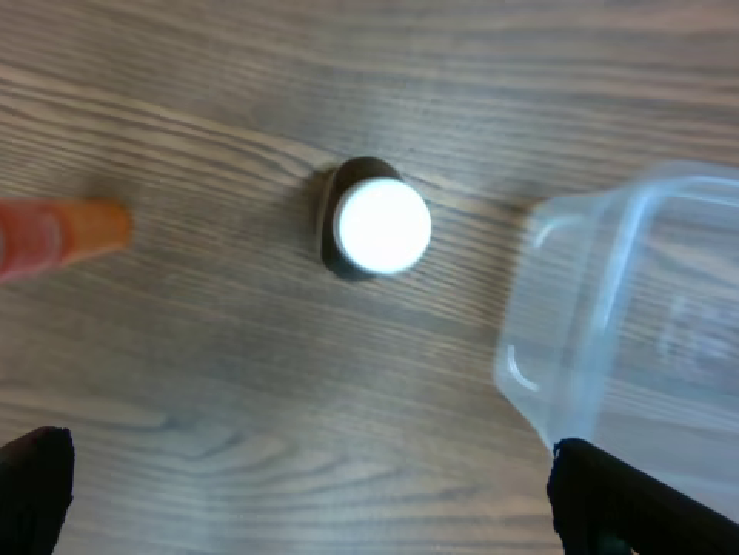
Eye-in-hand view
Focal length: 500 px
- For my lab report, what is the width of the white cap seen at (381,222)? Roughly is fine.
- roughly 3 centimeters
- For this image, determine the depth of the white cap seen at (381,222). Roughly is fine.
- roughly 16 centimeters
